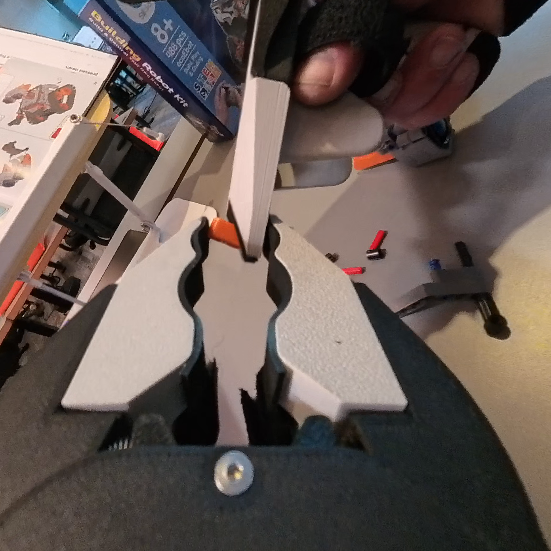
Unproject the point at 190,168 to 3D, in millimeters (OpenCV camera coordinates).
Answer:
(-147, -182, 502)

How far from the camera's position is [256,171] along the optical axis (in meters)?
0.12

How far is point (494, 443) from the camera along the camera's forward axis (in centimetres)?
6.5

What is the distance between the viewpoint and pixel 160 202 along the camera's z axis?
521 mm

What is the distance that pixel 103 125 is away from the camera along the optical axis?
12.94 inches

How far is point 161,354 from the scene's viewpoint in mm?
71

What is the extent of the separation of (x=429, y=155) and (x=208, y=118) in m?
0.31

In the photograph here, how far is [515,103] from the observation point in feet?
0.71

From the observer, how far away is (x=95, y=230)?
4.782 feet

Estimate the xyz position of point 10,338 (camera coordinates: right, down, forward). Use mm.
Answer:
(-1419, 321, 1550)

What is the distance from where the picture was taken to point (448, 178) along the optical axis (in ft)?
0.74

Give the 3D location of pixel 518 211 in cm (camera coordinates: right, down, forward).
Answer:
(13.1, -3.8, 19.2)

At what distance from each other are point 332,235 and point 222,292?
4.87 inches

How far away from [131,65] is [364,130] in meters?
0.39

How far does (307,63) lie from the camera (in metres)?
0.11

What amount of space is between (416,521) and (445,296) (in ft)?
0.51
